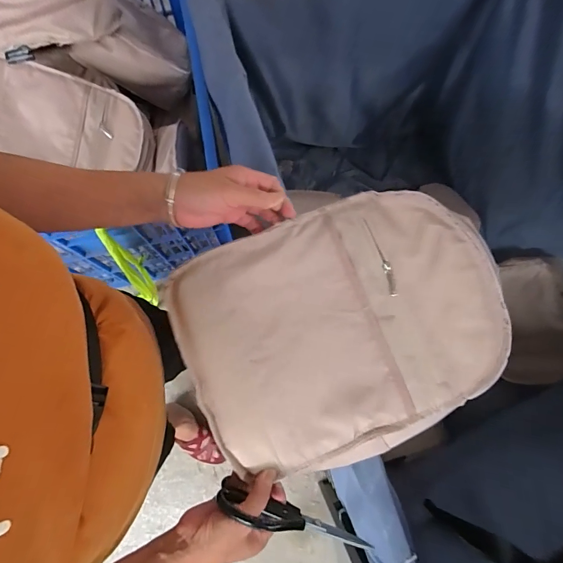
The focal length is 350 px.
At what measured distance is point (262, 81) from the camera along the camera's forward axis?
103.8 cm

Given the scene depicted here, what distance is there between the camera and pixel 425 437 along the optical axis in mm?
1041

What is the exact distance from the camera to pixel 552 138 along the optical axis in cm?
102.3

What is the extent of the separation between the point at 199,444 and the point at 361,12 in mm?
1272

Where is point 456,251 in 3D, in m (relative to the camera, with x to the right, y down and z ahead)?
(0.194, -0.034, 0.390)

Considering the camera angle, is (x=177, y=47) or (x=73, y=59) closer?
(x=73, y=59)

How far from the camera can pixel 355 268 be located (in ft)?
1.394

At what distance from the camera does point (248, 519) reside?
366mm

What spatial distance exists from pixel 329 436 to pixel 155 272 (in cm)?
90.4

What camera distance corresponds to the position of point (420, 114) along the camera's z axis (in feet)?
4.304

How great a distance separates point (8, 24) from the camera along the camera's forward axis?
2.306 ft

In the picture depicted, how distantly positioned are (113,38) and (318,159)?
80.1 cm

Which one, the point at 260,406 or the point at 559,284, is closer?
the point at 260,406

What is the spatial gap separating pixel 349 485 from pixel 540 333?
715 mm

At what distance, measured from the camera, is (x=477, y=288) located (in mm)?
381

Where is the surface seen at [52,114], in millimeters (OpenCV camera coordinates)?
(-502, -367, 773)

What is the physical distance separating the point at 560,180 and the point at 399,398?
102.1 centimetres

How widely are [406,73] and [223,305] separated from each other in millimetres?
1029

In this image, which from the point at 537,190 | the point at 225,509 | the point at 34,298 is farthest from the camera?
the point at 537,190

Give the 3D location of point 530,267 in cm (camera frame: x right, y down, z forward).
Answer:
(71.7, -3.9, 101.5)

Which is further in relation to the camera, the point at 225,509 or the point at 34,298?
the point at 225,509

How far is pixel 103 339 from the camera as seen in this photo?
13.79 inches

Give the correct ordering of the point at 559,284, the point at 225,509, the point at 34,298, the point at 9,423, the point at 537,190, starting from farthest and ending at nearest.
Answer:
1. the point at 537,190
2. the point at 559,284
3. the point at 225,509
4. the point at 34,298
5. the point at 9,423
